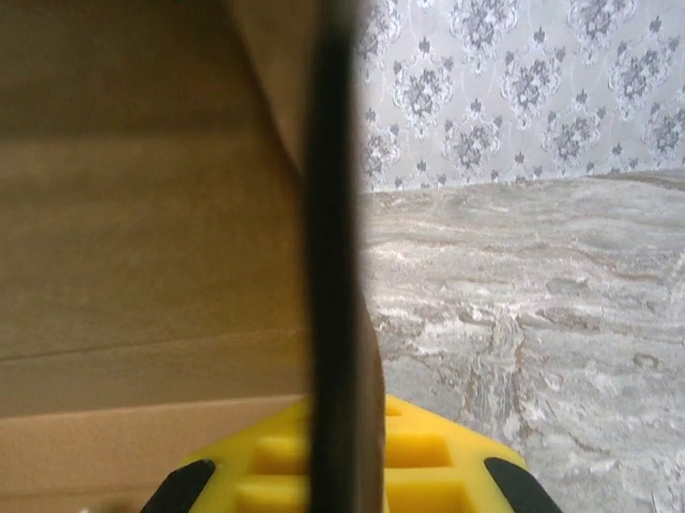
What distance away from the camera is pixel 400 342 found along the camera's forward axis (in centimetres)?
28.8

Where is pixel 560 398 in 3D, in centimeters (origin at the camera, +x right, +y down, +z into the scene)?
(12.7, 8.3, 24.3)

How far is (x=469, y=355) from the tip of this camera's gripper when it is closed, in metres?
0.201

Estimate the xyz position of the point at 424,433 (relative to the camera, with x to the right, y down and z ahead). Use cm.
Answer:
(1.4, 3.0, 7.2)

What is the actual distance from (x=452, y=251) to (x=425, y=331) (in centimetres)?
10.4

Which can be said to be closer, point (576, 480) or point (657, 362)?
point (576, 480)

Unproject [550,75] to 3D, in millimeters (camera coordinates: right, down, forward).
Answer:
(219, -193, 439)

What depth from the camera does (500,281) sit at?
1.095 feet

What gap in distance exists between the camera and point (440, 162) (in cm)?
49.0

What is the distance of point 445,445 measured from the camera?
6.8 cm

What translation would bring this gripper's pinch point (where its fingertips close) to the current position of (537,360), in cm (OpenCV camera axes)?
(12.3, 3.1, 17.3)

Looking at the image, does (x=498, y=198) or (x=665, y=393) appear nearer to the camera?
(x=665, y=393)

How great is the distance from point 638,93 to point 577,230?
0.199 meters

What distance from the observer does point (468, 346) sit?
11.06 inches

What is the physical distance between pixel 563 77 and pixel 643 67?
3.30 inches

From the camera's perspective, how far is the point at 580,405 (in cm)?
23.8

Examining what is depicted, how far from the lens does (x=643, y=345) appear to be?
26.9 centimetres

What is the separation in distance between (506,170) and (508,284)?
220 millimetres

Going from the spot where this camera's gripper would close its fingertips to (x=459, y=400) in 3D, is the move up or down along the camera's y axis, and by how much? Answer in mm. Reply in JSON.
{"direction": "down", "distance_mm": 50}

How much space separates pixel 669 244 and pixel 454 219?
183mm

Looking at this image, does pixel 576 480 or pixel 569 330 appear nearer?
pixel 576 480

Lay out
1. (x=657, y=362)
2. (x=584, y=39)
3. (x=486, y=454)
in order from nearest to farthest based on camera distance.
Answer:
(x=486, y=454), (x=657, y=362), (x=584, y=39)

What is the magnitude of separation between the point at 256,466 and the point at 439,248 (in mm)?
329

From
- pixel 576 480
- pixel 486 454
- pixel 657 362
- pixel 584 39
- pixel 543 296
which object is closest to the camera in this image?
pixel 486 454

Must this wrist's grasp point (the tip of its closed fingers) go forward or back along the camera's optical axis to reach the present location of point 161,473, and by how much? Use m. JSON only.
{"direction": "forward", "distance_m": 0.077}

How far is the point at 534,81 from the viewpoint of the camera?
17.41 inches

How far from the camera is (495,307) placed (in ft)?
1.017
